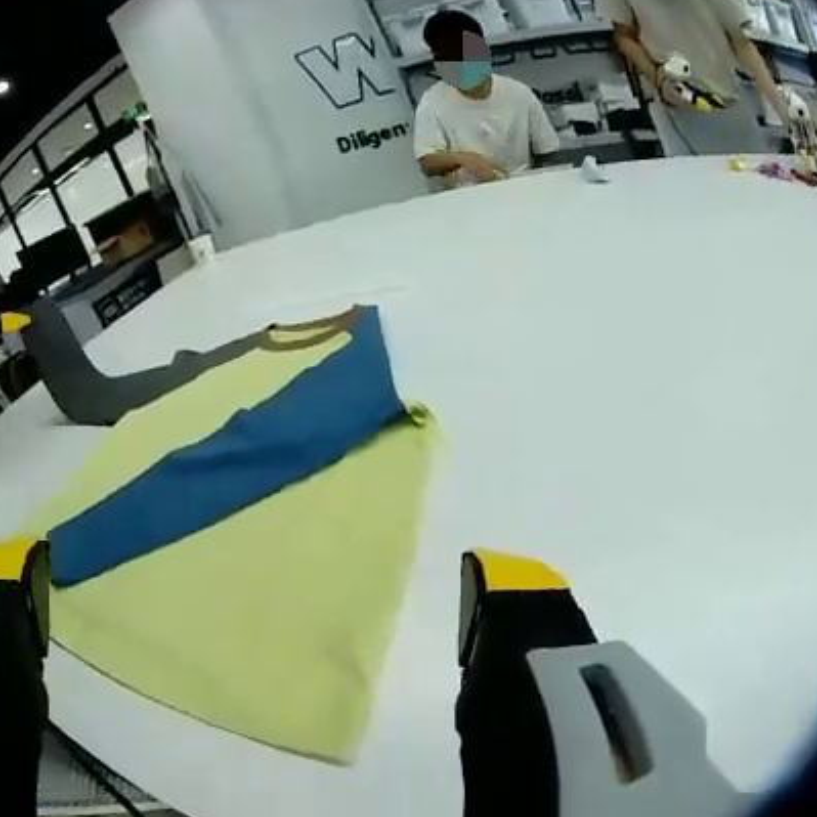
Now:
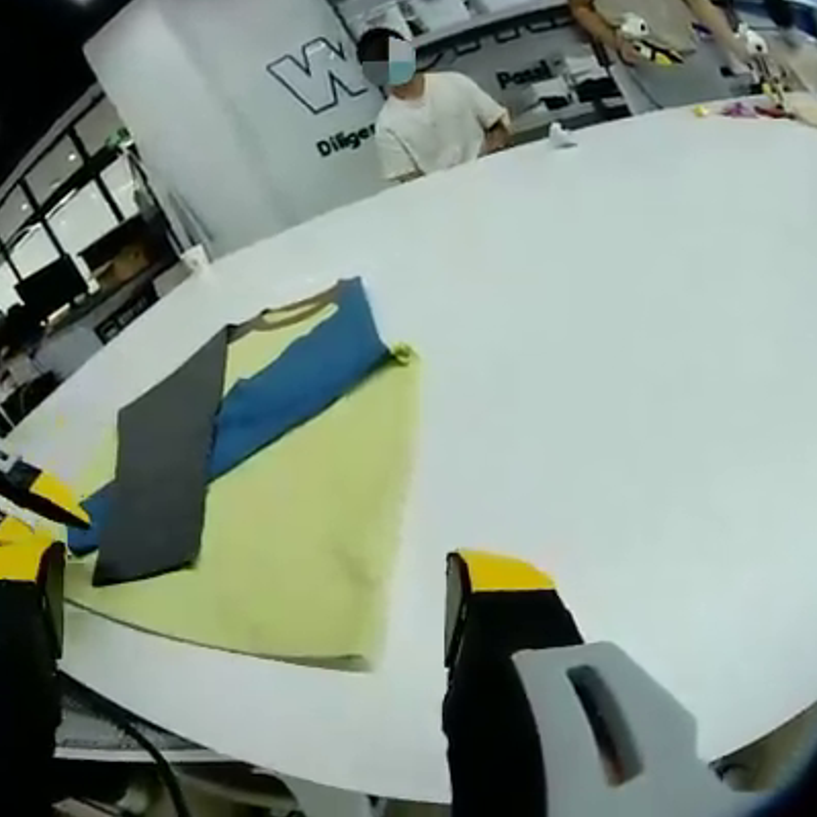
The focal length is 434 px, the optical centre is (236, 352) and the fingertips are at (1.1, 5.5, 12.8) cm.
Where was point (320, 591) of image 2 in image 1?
[307, 676]
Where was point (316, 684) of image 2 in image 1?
[297, 773]
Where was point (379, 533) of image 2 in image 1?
[372, 627]
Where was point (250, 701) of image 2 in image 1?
[232, 773]
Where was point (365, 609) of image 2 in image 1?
[351, 707]
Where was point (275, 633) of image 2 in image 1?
[259, 714]
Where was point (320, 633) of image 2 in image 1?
[304, 723]
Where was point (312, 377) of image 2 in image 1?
[318, 422]
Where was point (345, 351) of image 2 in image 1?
[355, 396]
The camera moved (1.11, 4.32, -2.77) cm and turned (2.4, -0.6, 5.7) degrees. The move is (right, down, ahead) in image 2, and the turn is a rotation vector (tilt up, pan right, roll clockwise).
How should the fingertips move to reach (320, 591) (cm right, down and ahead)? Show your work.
In image 1: (307, 676)
Lens distortion: too large to triangulate
Estimated depth ≈ 18.1 cm
Right of the camera ≈ 4.0 cm
Down from the camera ≈ 11.4 cm
From the fingertips = (right, down, depth) - fingertips = (4.0, 11.4, 18.1) - (1.1, 5.5, 12.8) = (2.9, 5.9, 5.3) cm
Between the fingers? no
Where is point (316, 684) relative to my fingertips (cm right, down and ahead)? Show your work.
In image 1: (297, 773)
Lens distortion: too large to triangulate
Estimated depth ≈ 13.7 cm
Right of the camera ≈ 3.3 cm
Down from the camera ≈ 13.7 cm
From the fingertips = (right, down, depth) - fingertips = (3.3, 13.7, 13.7) - (1.1, 5.5, 12.8) = (2.2, 8.2, 0.9) cm
Between the fingers? no
